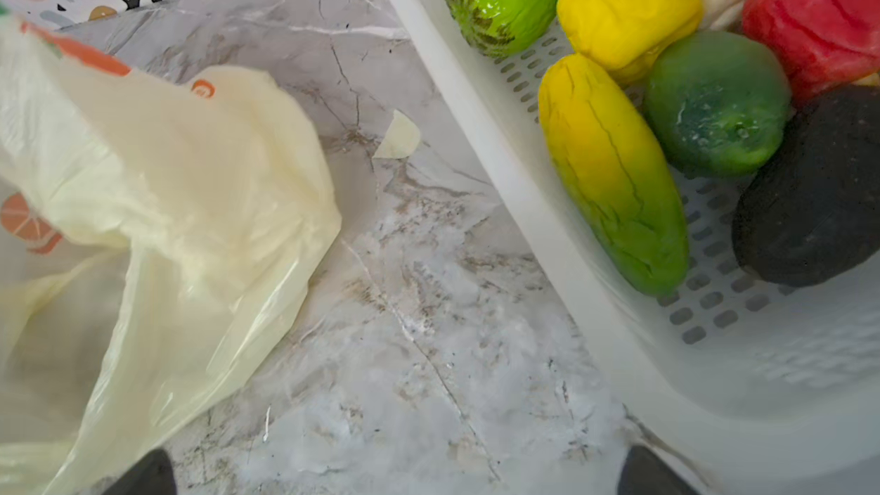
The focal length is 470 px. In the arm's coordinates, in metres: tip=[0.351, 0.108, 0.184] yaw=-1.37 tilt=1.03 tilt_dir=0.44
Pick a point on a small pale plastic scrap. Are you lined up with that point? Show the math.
Small pale plastic scrap: pixel (398, 135)
Where the gripper would land if it went straight down: (519, 481)
Gap right in the picture: about -0.058 m
Gap up in the picture: about 0.207 m
Picture right, in the arm's axes = (cos(yaw), sin(yaw)) = (cos(-1.37), sin(-1.37)) = (0.199, -0.980)
Picture up, in the arm's axes = (-sin(yaw), cos(yaw)) = (0.980, 0.199)
Move = gap right * picture right + gap up * picture up = -0.058 * (0.199, -0.980) + 0.207 * (0.980, 0.199) = (0.191, 0.098) m
Target = tip + move = (0.351, 0.108) + (0.191, 0.098) = (0.542, 0.206) m
Distance to move = sqrt(0.191^2 + 0.098^2) = 0.215 m
Lined up (within 0.02 m)? 0.215 >= 0.02, so no
